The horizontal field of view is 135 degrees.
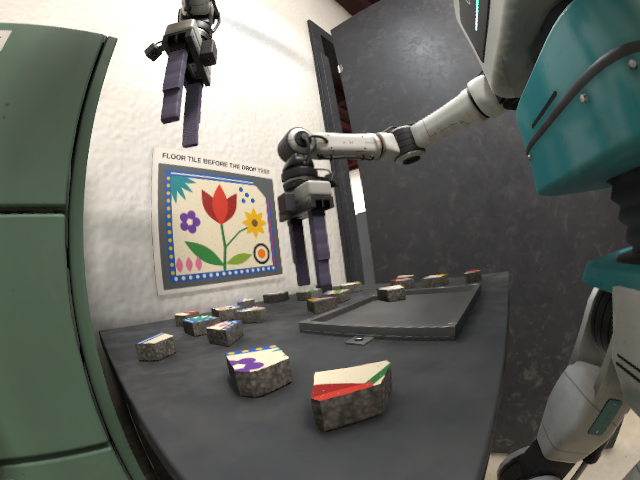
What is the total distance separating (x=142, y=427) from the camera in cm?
12.8

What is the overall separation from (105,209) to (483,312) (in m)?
0.691

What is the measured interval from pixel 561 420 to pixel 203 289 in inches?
29.99

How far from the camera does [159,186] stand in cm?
54.6

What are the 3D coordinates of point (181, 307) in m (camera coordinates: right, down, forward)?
(-0.319, 0.155, 0.555)

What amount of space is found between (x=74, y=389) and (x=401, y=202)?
1027 mm

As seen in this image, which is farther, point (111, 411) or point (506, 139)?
point (506, 139)

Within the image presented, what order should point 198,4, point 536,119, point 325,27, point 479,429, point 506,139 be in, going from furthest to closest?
point 325,27 > point 506,139 > point 198,4 > point 536,119 > point 479,429

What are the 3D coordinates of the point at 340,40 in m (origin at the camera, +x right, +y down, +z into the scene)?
(0.106, -1.030, 1.131)

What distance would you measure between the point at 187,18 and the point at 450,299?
64.7cm

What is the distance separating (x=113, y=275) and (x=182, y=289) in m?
0.167

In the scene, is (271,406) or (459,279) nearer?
(271,406)

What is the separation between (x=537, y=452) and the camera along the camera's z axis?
245mm

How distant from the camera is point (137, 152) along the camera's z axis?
20.03 inches

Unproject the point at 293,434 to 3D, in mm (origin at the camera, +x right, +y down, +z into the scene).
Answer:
(-14, 105, 120)

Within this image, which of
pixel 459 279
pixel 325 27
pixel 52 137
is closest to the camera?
pixel 52 137

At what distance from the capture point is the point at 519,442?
24.49 inches

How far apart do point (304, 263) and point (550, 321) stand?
0.808 metres

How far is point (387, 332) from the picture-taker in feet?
0.867

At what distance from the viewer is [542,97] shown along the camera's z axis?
0.566ft

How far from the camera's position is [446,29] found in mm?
779

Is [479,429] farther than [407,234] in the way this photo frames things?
No

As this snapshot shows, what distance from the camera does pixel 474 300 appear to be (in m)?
0.326
